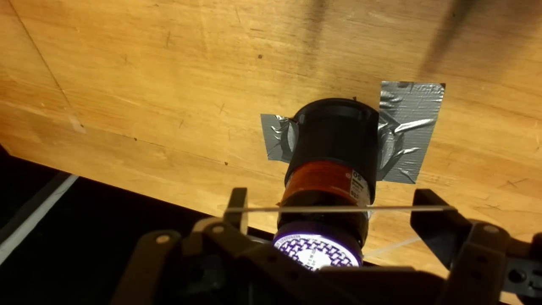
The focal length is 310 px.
Tell me how far into the scene the surface at (441,165) sits, measured from the camera. [millimetres]
304 mm
Tell me how far into the scene the surface at (230,210) sits, measured from the camera. [millimetres]
129 mm
Tell me how far into the scene the surface at (260,224) sits, measured from the camera. [millimetres]
496 mm
Tell me how far into the scene the surface at (152,56) sits, measured from the camera. [millimetres]
314 mm
Tell me how far into the scene the surface at (243,242) sits, measured from the camera. [millimetres]
105 mm
Tell me how far into the scene the surface at (526,262) sits, measured from the camera. [millimetres]
110 mm
